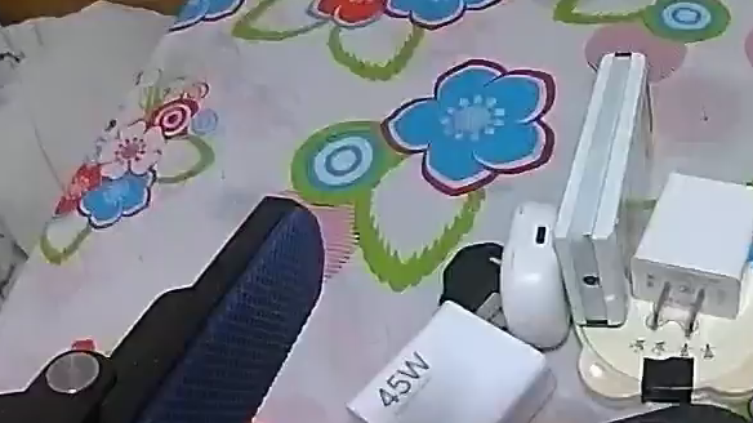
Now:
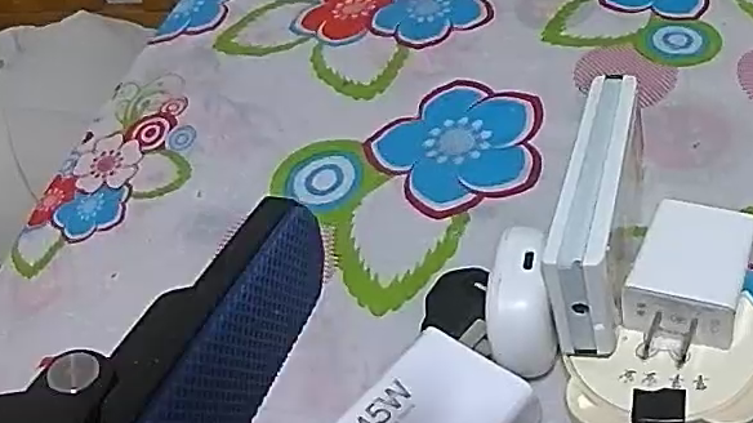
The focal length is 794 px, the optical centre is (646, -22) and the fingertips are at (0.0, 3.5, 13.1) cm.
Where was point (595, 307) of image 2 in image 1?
[605, 279]
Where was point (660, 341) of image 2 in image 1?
[669, 311]
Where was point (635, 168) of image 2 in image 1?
[644, 142]
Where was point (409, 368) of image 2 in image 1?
[428, 341]
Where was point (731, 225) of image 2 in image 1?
[738, 197]
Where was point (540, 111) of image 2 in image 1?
[553, 88]
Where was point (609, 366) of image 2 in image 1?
[620, 336]
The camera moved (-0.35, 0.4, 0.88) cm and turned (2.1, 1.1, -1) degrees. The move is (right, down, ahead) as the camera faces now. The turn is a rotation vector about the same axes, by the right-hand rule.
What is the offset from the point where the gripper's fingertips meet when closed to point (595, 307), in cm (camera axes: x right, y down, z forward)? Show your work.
In image 1: (605, 279)
Lens distortion: too large to triangulate
Estimated depth ≈ 23.8 cm
Right of the camera ≈ -1.6 cm
Down from the camera ≈ 10.5 cm
Offset = (right, down, depth) - fingertips = (-1.6, 10.5, 23.8) - (0.0, 3.5, 13.1) = (-1.6, 7.0, 10.7) cm
Between the fingers? no
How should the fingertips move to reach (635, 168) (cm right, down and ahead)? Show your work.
In image 1: (644, 142)
Lens distortion: small
Without the rotation = (644, 142) rotated by (-2.1, -1.1, 1) degrees = (626, 172)
Disparity in x = 626 - 635 = -9 px, too small to triangulate
Estimated depth ≈ 31.6 cm
Right of the camera ≈ -0.5 cm
Down from the camera ≈ 7.7 cm
Offset = (right, down, depth) - fingertips = (-0.5, 7.7, 31.6) - (0.0, 3.5, 13.1) = (-0.5, 4.2, 18.5) cm
Between the fingers? no
